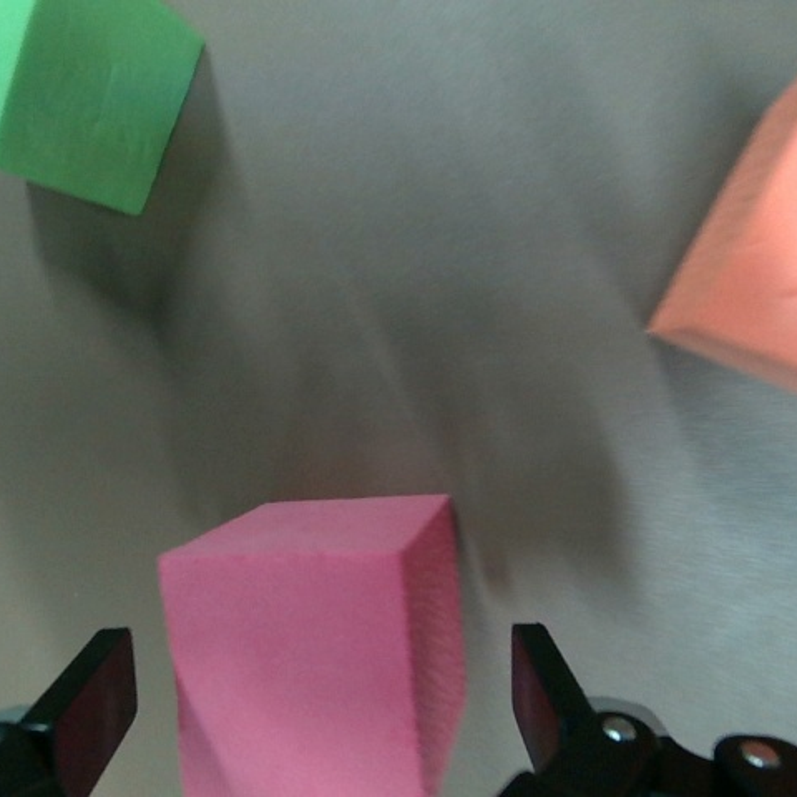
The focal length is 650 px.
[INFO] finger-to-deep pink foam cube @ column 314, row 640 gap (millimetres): 38
